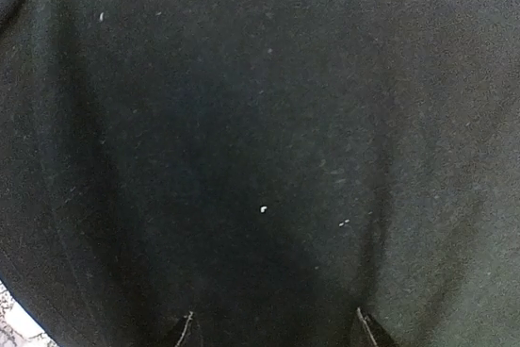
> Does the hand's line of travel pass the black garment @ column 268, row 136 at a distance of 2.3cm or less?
nope
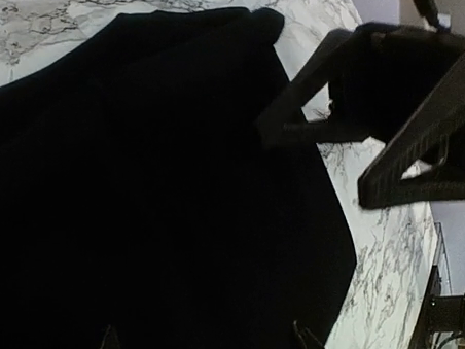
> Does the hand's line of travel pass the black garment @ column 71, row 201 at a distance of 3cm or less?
nope
